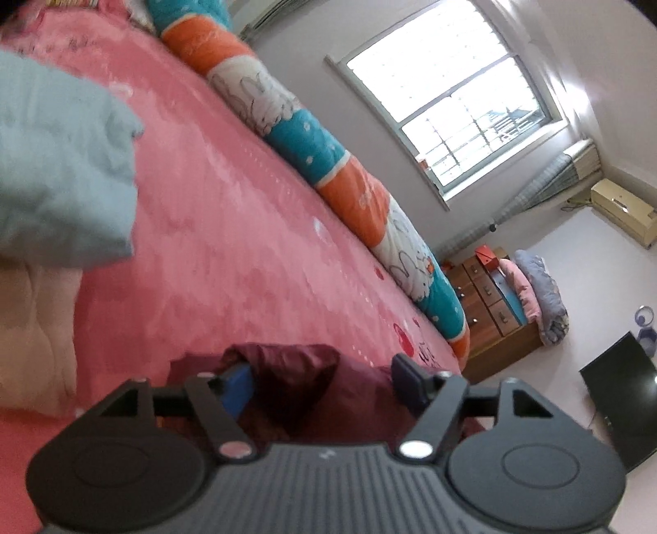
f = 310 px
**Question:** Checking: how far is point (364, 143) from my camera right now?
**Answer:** 2.029 metres

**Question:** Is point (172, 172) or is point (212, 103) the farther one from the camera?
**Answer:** point (212, 103)

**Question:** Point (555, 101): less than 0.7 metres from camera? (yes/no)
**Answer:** no

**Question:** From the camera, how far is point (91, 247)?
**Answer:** 0.116 metres

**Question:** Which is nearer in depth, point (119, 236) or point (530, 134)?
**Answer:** point (119, 236)

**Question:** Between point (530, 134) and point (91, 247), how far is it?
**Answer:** 2.864 metres

